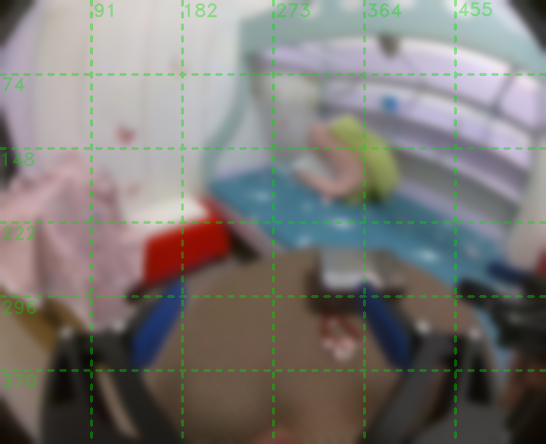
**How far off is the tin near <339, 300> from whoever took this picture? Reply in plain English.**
The camera depth at the tin near <339, 300> is 28.2 cm.

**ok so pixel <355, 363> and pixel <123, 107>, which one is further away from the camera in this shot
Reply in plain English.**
Of pixel <355, 363> and pixel <123, 107>, the more remote from the camera is pixel <123, 107>.

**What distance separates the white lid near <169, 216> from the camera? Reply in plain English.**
The white lid near <169, 216> lies at roughly 113.5 cm from the camera.

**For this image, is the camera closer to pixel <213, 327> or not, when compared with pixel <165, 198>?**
Yes

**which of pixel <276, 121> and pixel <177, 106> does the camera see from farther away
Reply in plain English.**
Measured from the camera, the farther of pixel <276, 121> and pixel <177, 106> is pixel <276, 121>.

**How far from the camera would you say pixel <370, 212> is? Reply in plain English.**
In this image, the depth of pixel <370, 212> is roughly 122.5 cm.

